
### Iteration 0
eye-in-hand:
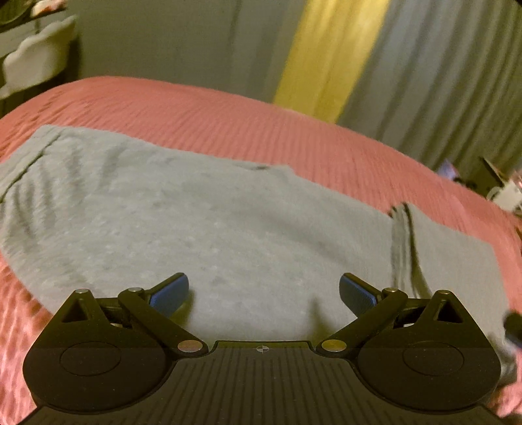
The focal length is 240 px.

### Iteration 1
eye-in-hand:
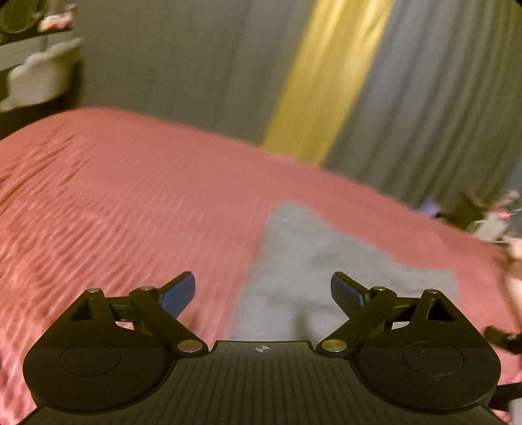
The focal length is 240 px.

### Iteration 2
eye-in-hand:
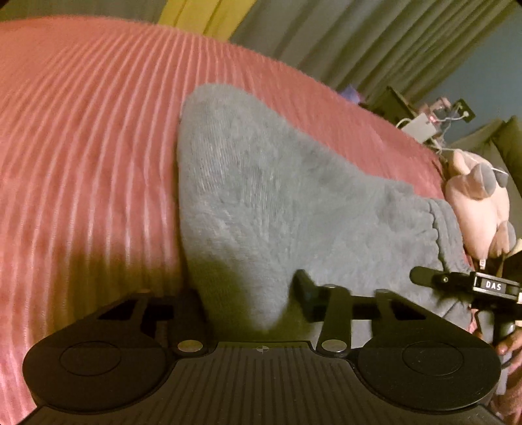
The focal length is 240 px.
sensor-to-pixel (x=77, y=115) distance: 14.5 cm
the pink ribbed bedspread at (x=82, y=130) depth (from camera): 14.3 cm
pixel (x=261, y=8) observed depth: 72.3 cm
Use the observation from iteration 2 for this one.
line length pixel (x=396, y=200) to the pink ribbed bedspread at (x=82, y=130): 31.6 cm
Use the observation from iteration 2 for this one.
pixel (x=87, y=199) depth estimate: 12.9 cm
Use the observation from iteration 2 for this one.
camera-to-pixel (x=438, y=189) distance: 55.0 cm
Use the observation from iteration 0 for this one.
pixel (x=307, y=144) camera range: 38.7 cm
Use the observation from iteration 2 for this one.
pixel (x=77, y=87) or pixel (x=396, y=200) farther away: pixel (x=396, y=200)
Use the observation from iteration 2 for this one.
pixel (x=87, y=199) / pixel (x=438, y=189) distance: 74.4 cm
